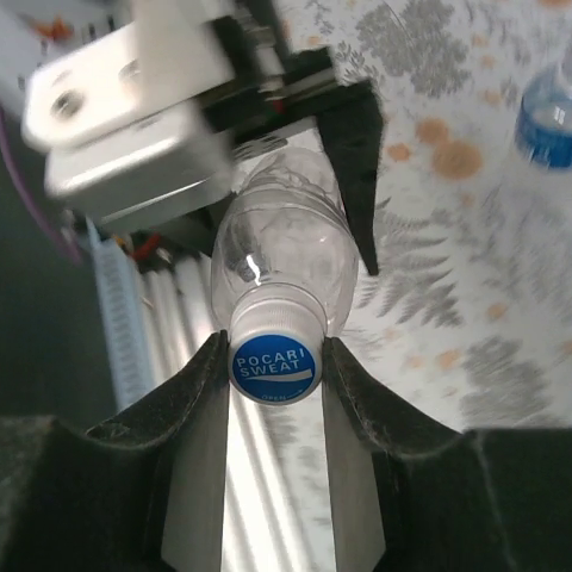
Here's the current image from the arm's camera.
The side of the image the blue-labelled bottle at (569, 113) must move toward to reach the plain bottle at (283, 250) is the left.
In this shot, the vertical image direction of the blue-labelled bottle at (569, 113) with respect to the plain bottle at (283, 250) is up.
toward the blue-labelled bottle at (569, 113), the camera-relative depth direction for the plain bottle at (283, 250): farther
